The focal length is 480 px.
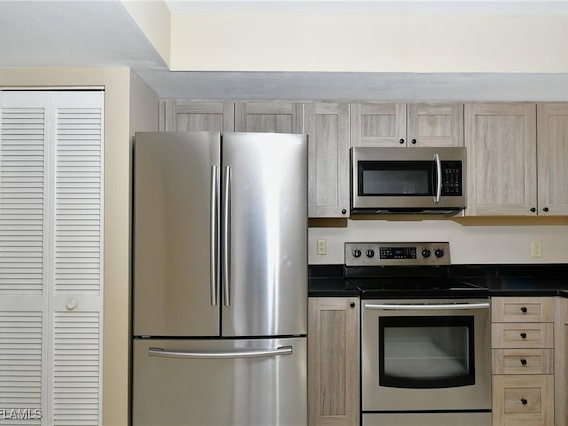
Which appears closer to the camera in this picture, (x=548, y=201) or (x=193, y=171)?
(x=193, y=171)

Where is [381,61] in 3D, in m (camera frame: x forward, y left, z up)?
(2.48, -0.51, 0.78)

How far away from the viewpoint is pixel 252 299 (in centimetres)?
246

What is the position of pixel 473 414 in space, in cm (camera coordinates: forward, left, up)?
(274, -109, -116)

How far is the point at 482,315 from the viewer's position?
2.75 meters

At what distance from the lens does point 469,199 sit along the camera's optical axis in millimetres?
3023

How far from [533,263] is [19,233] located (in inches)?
127

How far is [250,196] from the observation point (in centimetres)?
247

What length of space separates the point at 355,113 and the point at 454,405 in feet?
6.01

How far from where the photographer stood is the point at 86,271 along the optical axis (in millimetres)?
2461

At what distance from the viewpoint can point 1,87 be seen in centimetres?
245

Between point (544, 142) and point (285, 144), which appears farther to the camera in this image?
point (544, 142)

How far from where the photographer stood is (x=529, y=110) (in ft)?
9.91

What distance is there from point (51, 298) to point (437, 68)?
230 centimetres

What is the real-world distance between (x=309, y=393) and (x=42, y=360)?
1.43m

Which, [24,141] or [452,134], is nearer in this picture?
[24,141]

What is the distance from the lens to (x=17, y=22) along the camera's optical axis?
1878mm

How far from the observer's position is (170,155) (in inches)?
97.7

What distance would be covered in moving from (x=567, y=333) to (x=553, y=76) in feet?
4.76

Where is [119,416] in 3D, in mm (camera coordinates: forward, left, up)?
(2450, 833, -1031)

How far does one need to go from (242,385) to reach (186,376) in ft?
0.95
